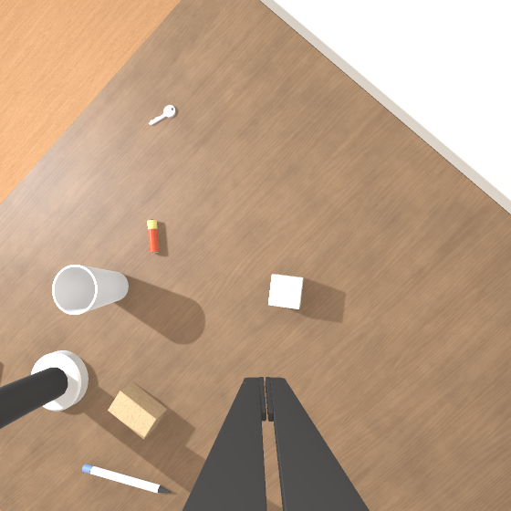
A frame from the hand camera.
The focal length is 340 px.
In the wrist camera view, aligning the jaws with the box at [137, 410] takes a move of 167 mm to the left and 229 mm down.
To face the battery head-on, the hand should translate 153 mm to the left and 7 mm up.
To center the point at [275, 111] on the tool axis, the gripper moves 35 mm to the right and 192 mm up.
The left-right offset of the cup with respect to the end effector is 253 mm to the left.
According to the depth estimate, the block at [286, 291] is 459 mm from the camera.
